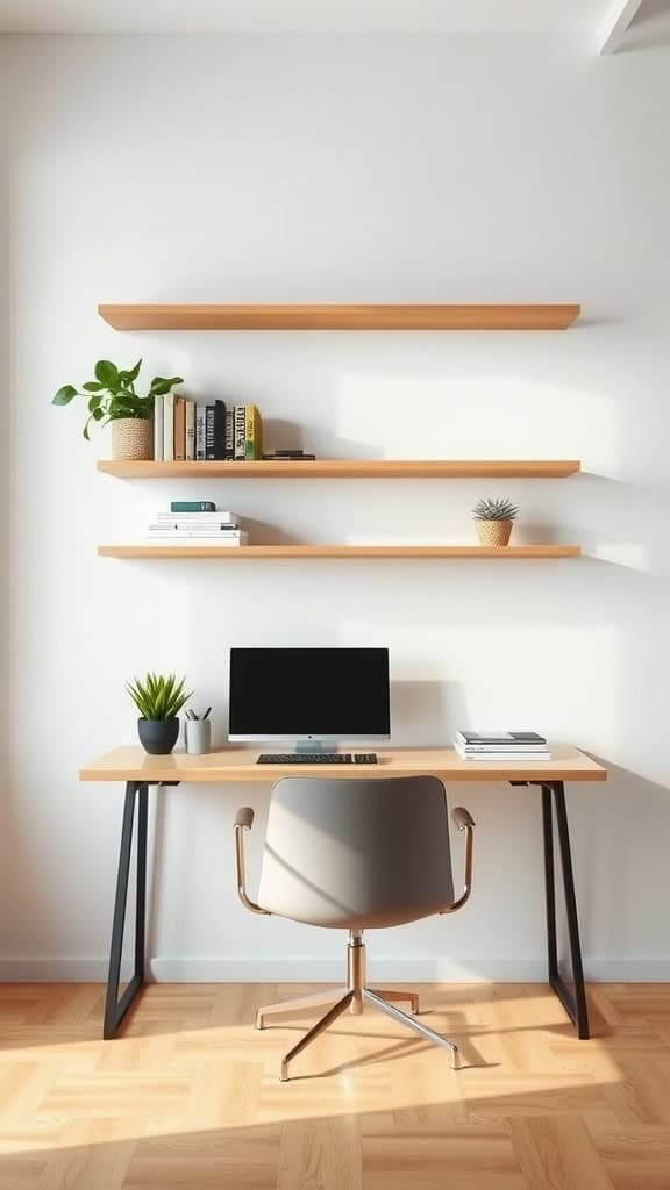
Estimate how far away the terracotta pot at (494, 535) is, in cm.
333.2
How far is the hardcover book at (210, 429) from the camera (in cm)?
329.7
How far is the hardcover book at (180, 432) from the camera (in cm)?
330.5
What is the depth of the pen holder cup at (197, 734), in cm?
326.4
